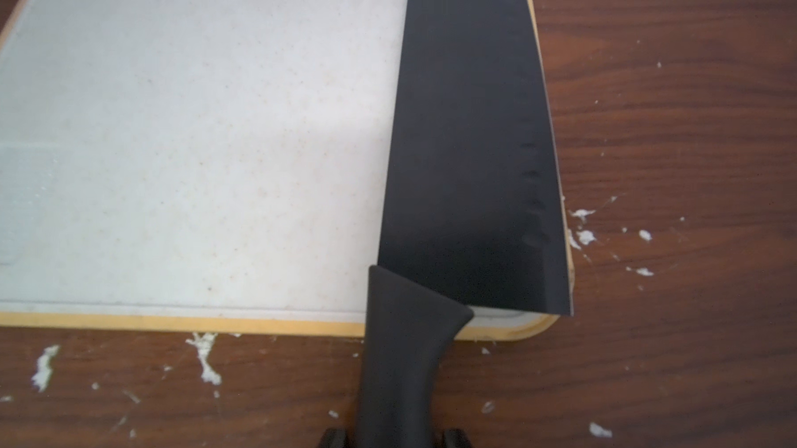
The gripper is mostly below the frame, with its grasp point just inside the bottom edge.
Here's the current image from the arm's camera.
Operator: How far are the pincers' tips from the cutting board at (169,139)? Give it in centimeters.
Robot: Around 14.7 centimeters, I'd say.
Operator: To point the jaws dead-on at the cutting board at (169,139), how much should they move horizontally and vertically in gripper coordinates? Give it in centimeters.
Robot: Move 9.7 centimeters to the left and 7.6 centimeters up.
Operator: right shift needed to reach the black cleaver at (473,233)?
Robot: Yep.
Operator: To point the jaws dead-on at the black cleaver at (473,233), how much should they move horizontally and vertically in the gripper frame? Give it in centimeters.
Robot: The in-plane displacement from the gripper axis to the black cleaver at (473,233) amounts to 3.5 centimeters to the right and 4.7 centimeters up.
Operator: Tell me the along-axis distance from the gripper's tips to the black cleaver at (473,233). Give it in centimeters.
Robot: 4.5 centimeters ahead.
